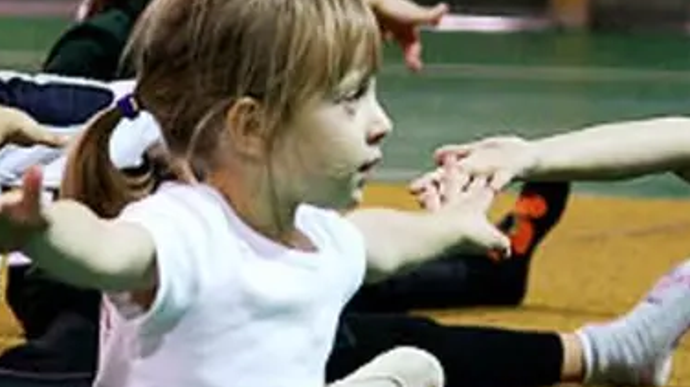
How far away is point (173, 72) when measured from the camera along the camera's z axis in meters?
3.73

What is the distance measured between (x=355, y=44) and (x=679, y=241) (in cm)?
452

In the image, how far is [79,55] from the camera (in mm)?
6089

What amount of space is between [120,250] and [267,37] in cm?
32

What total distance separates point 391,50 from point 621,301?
7985 millimetres

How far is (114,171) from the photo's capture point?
394cm

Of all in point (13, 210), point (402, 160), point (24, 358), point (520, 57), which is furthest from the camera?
point (520, 57)

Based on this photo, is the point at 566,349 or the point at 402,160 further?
the point at 402,160

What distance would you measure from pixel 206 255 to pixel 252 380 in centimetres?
11

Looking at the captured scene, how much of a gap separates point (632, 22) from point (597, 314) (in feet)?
31.5

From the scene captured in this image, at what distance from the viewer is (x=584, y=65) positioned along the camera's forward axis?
13833mm

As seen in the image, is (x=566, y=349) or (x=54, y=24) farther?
(x=54, y=24)

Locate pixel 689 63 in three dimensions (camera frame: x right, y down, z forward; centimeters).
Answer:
(88, -33, 1406)

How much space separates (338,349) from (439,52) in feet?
28.7

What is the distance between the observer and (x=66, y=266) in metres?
3.31

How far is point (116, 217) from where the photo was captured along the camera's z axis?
375cm

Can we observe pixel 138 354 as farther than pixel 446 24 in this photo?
No

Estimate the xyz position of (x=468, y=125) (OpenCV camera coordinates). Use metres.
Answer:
(0.25, -0.14, 11.13)

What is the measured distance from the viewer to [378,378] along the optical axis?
514 cm

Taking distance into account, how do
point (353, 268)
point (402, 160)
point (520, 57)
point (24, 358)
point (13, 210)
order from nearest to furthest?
point (13, 210) → point (353, 268) → point (24, 358) → point (402, 160) → point (520, 57)

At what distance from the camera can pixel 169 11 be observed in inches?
147

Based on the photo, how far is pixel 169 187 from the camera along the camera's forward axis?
372cm

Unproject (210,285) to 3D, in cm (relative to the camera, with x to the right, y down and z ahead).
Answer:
(-9, 6, 360)
